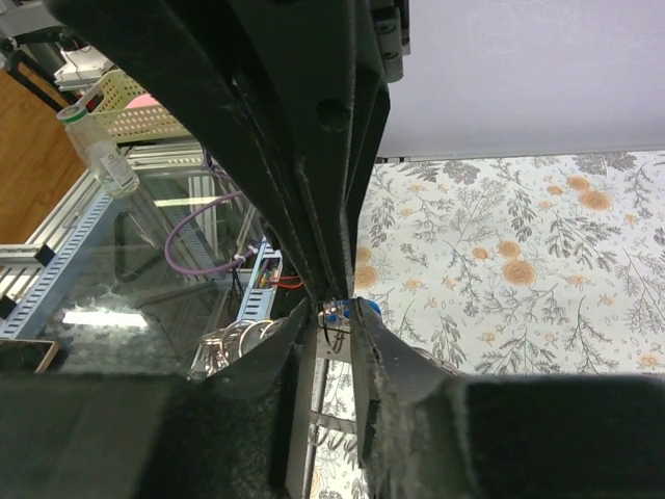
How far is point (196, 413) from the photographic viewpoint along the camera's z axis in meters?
0.033

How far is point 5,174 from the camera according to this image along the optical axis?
68.31 inches

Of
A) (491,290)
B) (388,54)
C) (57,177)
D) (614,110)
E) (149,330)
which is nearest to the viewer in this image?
(388,54)

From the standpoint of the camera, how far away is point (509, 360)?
1.478 feet

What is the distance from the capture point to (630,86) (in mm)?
631

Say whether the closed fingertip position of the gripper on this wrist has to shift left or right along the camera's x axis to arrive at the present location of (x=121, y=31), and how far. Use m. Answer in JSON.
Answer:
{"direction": "left", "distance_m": 0.039}

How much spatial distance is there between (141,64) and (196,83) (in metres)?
0.011

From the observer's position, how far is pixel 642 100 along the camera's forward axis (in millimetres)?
644

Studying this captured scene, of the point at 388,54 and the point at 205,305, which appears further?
the point at 205,305

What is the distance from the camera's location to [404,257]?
0.570 metres

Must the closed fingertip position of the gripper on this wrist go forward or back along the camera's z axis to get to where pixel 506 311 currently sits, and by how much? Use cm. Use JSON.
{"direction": "forward", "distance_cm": 34.1}

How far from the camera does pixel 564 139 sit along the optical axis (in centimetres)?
71.2

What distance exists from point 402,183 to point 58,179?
1975mm

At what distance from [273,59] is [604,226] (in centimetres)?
60.4

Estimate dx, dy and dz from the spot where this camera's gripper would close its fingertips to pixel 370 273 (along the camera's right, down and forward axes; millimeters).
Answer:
(48, 9, 411)

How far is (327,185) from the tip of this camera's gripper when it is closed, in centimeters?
5.3

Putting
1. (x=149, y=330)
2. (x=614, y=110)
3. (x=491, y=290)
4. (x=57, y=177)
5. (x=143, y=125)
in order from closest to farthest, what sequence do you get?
(x=491, y=290) → (x=149, y=330) → (x=614, y=110) → (x=143, y=125) → (x=57, y=177)

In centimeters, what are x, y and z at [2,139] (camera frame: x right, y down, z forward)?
(-145.6, -49.9, 175.6)

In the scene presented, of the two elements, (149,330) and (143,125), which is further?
(143,125)

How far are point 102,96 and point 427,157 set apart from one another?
80.2 cm

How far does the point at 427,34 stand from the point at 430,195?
0.245 m

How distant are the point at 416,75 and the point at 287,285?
15.93 inches

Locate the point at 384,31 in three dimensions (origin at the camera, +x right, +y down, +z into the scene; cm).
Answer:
(1.4, -6.2, 11.3)

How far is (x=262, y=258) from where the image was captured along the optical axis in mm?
614

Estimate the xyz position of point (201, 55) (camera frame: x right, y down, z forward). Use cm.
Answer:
(-2.7, -3.9, 8.0)

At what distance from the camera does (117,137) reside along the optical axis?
0.918 metres

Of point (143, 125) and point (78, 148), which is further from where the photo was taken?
point (143, 125)
